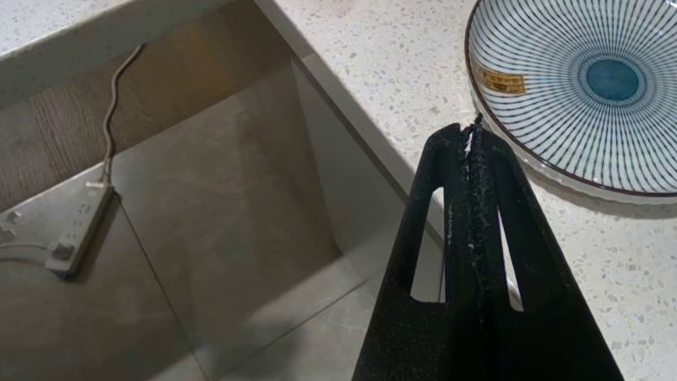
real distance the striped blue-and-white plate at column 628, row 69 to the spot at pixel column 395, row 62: 14.5 centimeters.
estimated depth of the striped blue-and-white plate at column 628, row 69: 30.7 centimeters.
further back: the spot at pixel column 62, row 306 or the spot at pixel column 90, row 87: The spot at pixel column 90, row 87.
